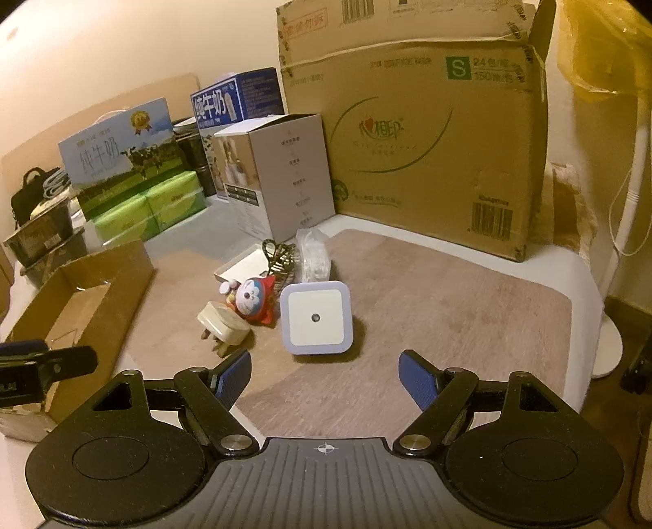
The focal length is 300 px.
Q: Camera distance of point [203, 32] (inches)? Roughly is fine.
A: 48 inches
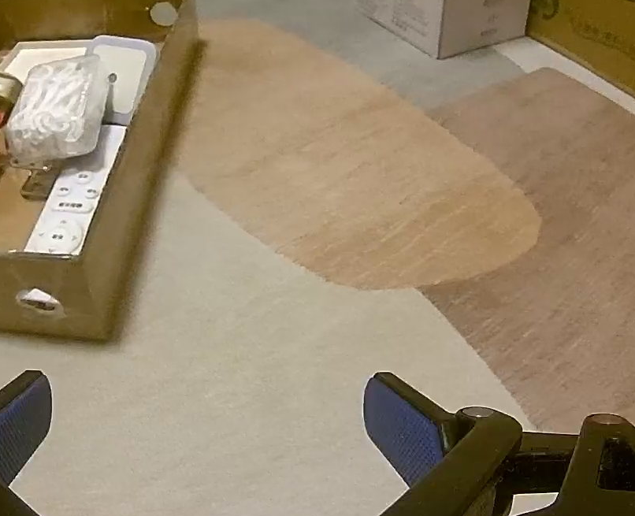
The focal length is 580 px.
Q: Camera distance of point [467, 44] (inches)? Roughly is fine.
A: 20 inches
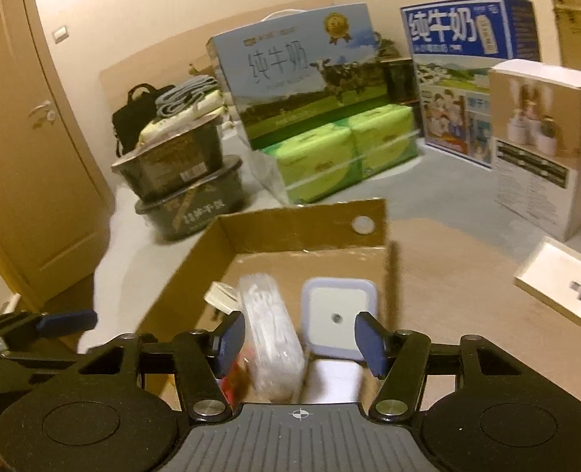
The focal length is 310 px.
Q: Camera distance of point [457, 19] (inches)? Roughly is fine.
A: 13 inches
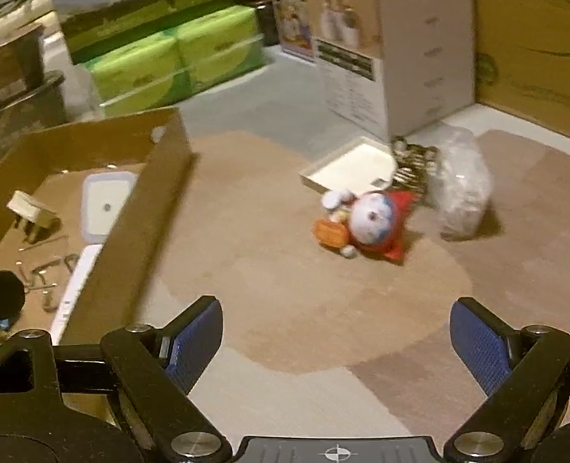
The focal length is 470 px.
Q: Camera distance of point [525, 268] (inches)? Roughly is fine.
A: 13 inches
